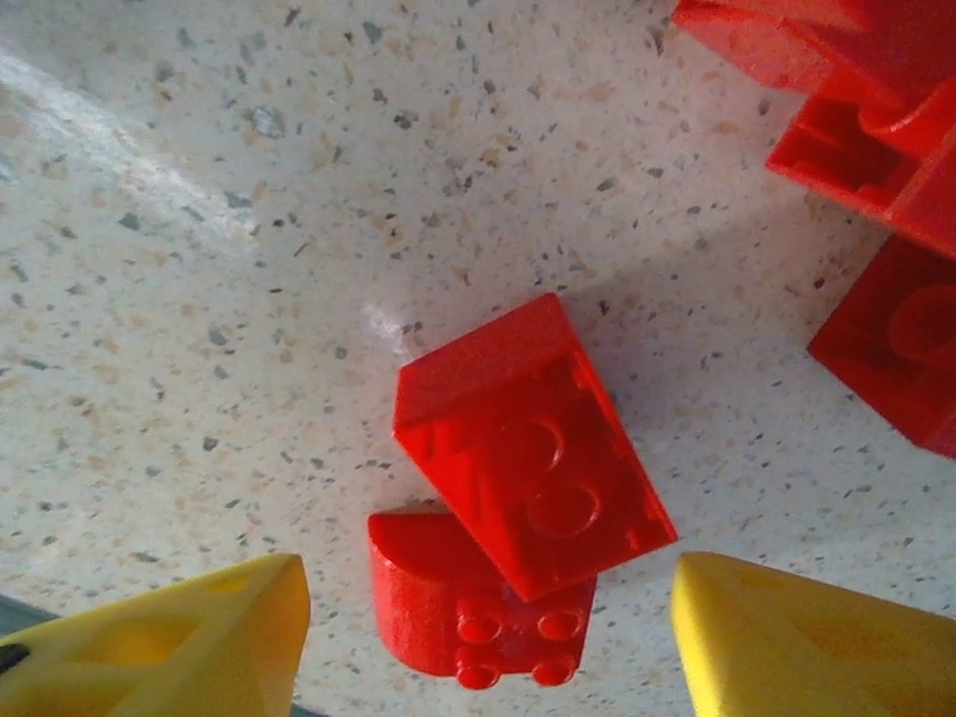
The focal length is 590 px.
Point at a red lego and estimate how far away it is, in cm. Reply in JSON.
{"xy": [505, 418], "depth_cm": 9.4}
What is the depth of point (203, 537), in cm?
13.0
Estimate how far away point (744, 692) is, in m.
0.069
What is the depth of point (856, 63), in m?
0.060
